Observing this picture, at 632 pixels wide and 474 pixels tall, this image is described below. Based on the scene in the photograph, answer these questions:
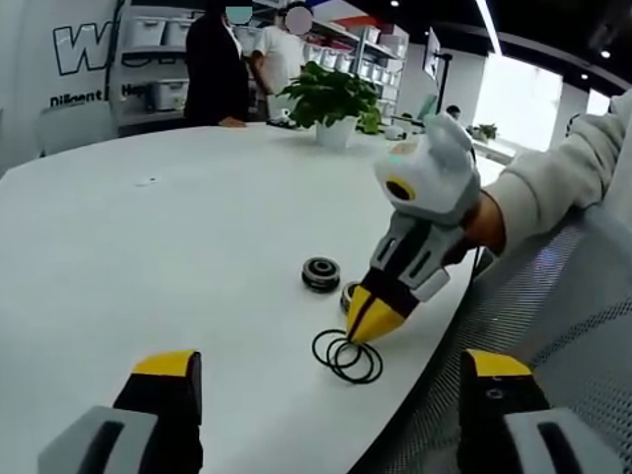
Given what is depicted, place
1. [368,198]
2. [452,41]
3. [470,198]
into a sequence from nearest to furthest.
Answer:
[470,198]
[368,198]
[452,41]

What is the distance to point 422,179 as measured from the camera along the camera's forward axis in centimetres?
19.4

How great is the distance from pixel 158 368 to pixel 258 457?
0.114 meters

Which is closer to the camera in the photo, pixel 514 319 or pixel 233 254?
pixel 514 319

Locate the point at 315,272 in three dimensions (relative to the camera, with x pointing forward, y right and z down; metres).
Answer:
(0.307, -0.001, 0.039)

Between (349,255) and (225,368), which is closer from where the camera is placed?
(225,368)

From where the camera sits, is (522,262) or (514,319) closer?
(514,319)

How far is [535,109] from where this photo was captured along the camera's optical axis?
3.569 metres

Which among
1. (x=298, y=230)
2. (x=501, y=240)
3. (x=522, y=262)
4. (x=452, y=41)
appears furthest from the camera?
(x=452, y=41)

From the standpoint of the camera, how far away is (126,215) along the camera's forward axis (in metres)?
0.386

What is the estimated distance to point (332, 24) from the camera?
8.483 ft

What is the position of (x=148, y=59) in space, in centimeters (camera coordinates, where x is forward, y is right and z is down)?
(179.6, -154.3, -154.2)

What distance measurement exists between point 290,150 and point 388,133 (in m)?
0.752

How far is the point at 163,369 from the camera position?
87 millimetres

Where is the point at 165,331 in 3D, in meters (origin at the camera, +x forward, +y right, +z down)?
(0.223, -0.140, 0.087)

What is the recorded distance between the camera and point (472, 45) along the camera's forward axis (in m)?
3.905

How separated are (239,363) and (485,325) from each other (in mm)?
247

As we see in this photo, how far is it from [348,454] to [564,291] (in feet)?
0.732

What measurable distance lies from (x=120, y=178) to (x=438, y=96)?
7.195 ft

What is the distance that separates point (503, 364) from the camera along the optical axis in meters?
0.082

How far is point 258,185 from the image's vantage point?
559mm

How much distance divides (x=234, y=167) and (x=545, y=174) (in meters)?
0.620

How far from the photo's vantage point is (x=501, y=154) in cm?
286.0
